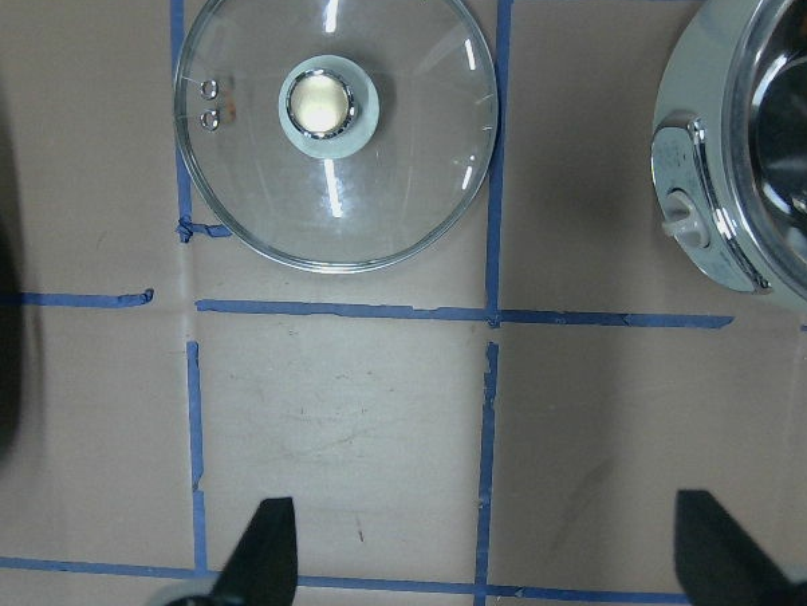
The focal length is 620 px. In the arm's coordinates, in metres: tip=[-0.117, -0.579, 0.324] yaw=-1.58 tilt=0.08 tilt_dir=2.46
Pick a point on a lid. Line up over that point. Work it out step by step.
Lid: pixel (335, 111)
Going straight down, the gripper lands at: (468, 291)
Gap right in the picture: about -0.086 m
Gap up in the picture: about 0.129 m
Picture right, in the arm's axes = (cos(yaw), sin(yaw)) = (cos(-1.58), sin(-1.58)) = (-0.009, -1.000)
Picture up, in the arm's axes = (-sin(yaw), cos(yaw)) = (1.000, -0.009)
Move = gap right * picture right + gap up * picture up = -0.086 * (-0.009, -1.000) + 0.129 * (1.000, -0.009) = (0.130, 0.085) m
Goal = tip + move = (-0.117, -0.579) + (0.130, 0.085) = (0.013, -0.494) m
Length of the move = sqrt(0.130^2 + 0.085^2) = 0.155 m
Lined up before moving (within 0.02 m)? 0.155 >= 0.02, so no
